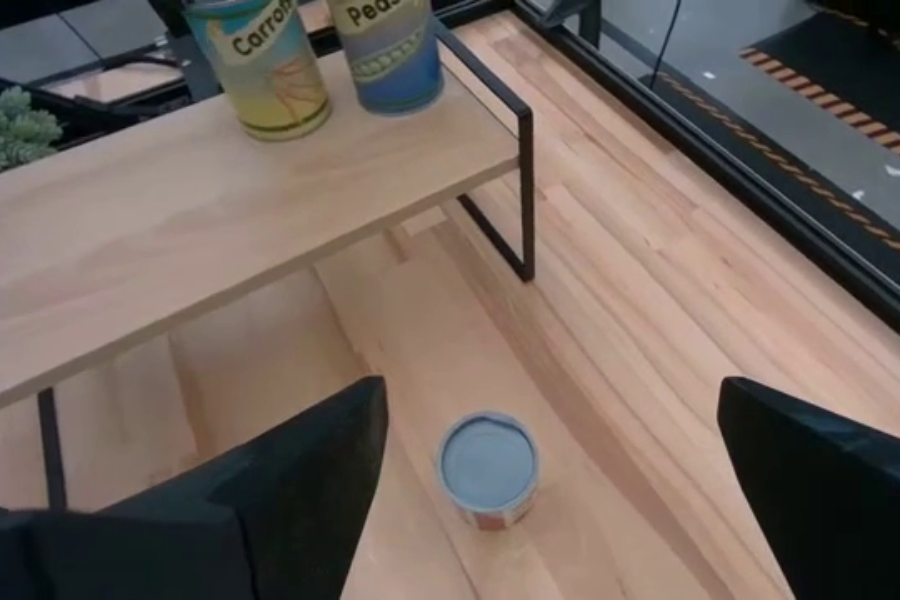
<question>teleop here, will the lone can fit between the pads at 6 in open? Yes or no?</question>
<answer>Yes</answer>
